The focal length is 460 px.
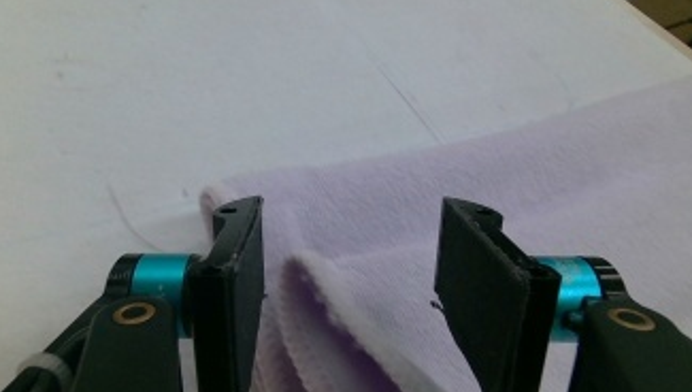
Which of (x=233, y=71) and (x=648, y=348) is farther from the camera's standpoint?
(x=233, y=71)

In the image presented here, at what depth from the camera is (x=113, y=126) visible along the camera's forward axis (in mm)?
163

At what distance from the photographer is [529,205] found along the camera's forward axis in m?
0.21

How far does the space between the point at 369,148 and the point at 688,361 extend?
0.15 m

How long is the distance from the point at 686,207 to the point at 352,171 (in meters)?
0.19

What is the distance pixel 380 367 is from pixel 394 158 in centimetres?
10.0

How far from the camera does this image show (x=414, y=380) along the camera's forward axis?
0.09 meters

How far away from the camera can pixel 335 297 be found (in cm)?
10.4

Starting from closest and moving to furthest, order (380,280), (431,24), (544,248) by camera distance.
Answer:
1. (380,280)
2. (544,248)
3. (431,24)

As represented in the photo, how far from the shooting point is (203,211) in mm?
149

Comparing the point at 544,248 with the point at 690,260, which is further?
the point at 690,260

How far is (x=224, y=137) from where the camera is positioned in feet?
0.58

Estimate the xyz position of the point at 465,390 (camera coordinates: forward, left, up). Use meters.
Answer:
(0.135, -0.034, -0.057)

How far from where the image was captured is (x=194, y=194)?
0.16m

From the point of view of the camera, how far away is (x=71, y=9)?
19.5 centimetres

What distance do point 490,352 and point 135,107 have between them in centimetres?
15.2

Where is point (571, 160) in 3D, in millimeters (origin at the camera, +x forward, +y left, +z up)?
(230, -107, 17)

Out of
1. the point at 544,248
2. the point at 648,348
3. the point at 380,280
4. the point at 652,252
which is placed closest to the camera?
the point at 648,348

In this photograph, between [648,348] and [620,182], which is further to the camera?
[620,182]

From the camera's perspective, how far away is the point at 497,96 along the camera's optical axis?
0.27 meters

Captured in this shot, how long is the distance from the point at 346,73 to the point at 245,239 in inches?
6.57

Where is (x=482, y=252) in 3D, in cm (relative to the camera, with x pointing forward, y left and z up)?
(8.8, -2.5, -1.1)

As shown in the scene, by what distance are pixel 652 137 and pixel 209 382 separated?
0.922 feet
